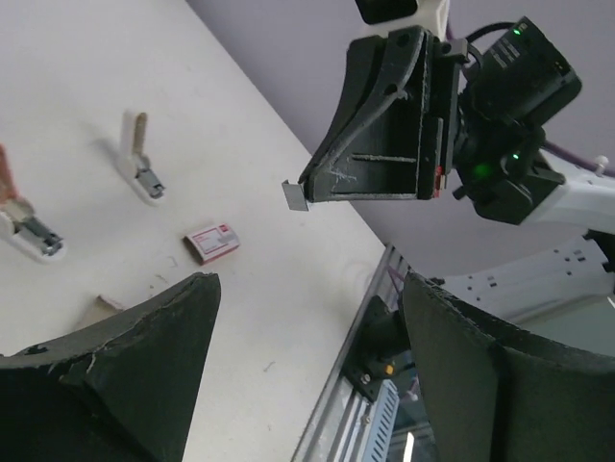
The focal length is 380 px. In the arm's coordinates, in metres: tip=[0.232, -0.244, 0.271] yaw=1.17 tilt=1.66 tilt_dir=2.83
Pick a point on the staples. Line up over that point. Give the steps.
Staples: at (210, 242)
Going straight down, the gripper lands at: (83, 440)
Offset right in the image ≈ 0.044 m
Offset up in the image ≈ 0.228 m
Image right, in the arm's axes = (cos(yaw), sin(yaw)) = (cos(1.17), sin(1.17)) = (0.390, 0.921)
Image up, in the arm's axes = (-sin(yaw), cos(yaw)) = (-0.921, 0.390)
Move = offset right · image right + offset up · image up = 0.044 · (0.390, 0.921) + 0.228 · (-0.921, 0.390) = (-0.193, 0.129) m
Goal = tip + move = (0.232, -0.244) + (-0.193, 0.129) = (0.039, -0.115) m
Length of the move = √((-0.193)² + 0.129²) = 0.232 m
Lined up to begin with (within 0.02 m)? 0.232 ≥ 0.02, so no
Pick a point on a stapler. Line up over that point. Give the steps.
Stapler: at (142, 168)
Going straight down, the gripper lands at: (83, 440)
Offset right in the image ≈ -0.062 m (measured in the arm's xy plane; from this camera angle, the point appears right of the landing spot)
Offset up in the image ≈ 0.266 m
Image right, in the arm's axes = (cos(yaw), sin(yaw)) = (cos(1.17), sin(1.17)) = (0.390, 0.921)
Image up, in the arm's axes = (-sin(yaw), cos(yaw)) = (-0.921, 0.390)
Move = offset right · image right + offset up · image up = -0.062 · (0.390, 0.921) + 0.266 · (-0.921, 0.390) = (-0.269, 0.047) m
Goal = tip + move = (0.232, -0.244) + (-0.269, 0.047) = (-0.037, -0.197) m
Length of the move = √((-0.269)² + 0.047²) = 0.273 m
Lined up to begin with (within 0.02 m)? 0.273 ≥ 0.02, so no
